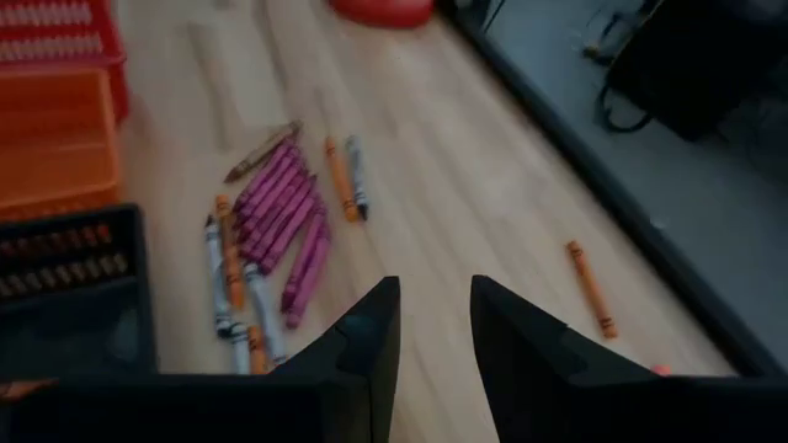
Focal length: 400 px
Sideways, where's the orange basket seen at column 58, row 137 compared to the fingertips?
Left: 258 millimeters
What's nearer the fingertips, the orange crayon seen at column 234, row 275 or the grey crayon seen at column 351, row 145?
The orange crayon
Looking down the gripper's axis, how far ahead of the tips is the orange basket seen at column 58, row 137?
About 195 millimeters
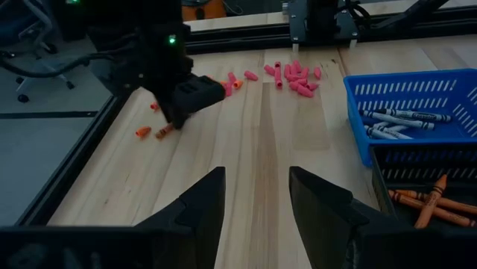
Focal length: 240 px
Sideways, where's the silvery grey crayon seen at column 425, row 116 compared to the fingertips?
Right: 223 millimeters
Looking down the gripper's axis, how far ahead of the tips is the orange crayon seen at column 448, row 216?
About 87 millimeters
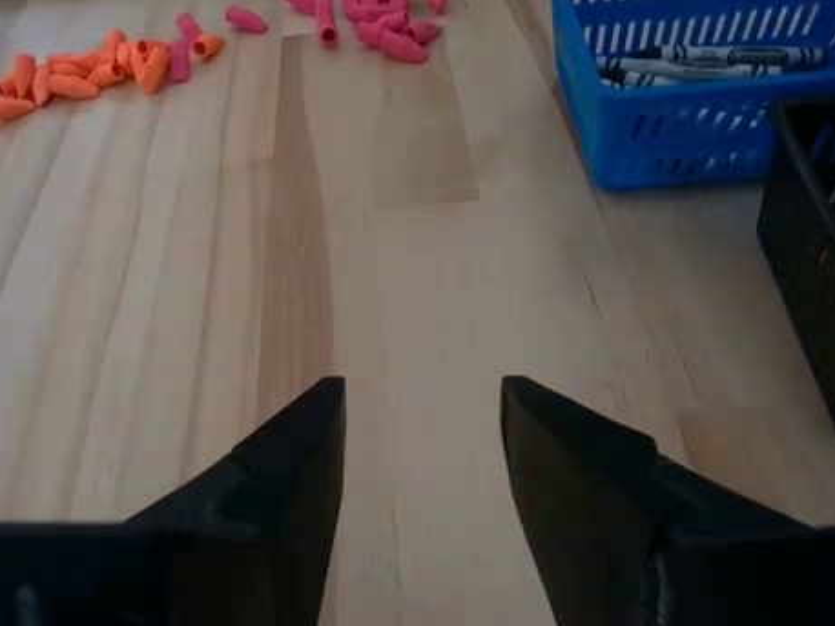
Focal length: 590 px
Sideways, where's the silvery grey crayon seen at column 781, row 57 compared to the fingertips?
Right: 177 millimeters
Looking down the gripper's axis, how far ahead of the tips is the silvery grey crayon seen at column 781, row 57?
About 202 millimeters
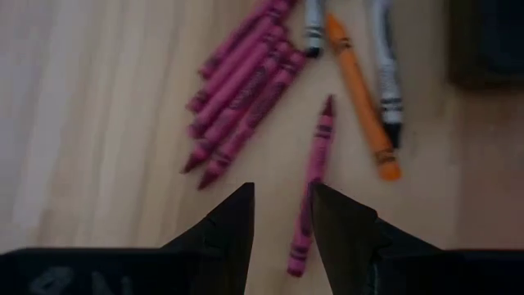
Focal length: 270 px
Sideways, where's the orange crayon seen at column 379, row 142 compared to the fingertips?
Right: 46 millimeters
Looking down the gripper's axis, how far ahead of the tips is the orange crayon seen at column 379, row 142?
About 25 millimeters
